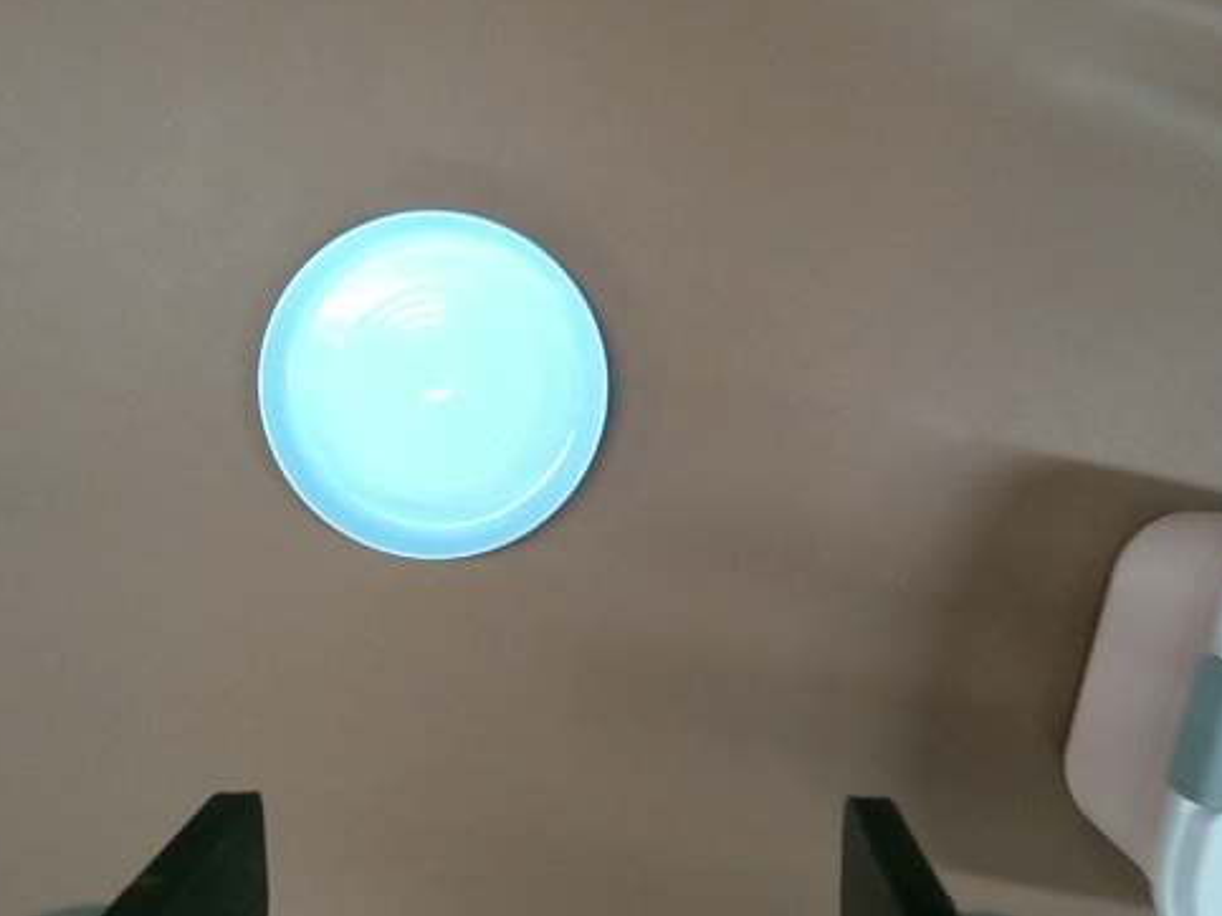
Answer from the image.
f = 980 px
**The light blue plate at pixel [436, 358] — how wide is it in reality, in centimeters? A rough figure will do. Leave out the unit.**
19

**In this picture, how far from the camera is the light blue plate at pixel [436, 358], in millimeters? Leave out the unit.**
537

